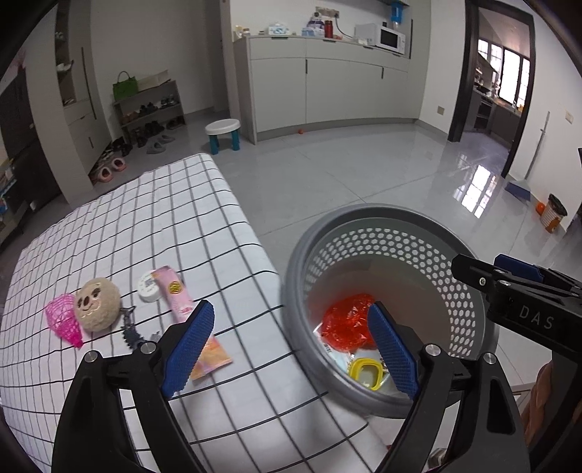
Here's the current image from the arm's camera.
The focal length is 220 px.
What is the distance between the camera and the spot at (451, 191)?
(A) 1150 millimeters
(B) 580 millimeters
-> (A) 1150 millimeters
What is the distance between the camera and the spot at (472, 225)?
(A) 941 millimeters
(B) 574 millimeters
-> (A) 941 millimeters
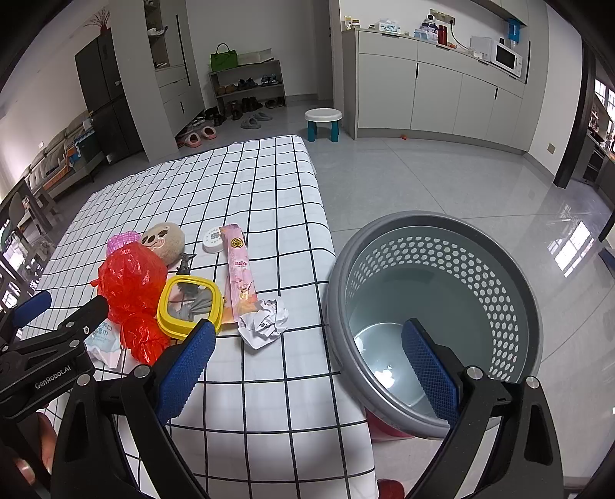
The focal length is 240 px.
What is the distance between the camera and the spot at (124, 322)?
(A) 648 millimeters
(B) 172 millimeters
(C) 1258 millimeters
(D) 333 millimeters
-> (B) 172 millimeters
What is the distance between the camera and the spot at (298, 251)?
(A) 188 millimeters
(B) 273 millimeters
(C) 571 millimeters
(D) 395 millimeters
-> (B) 273 millimeters
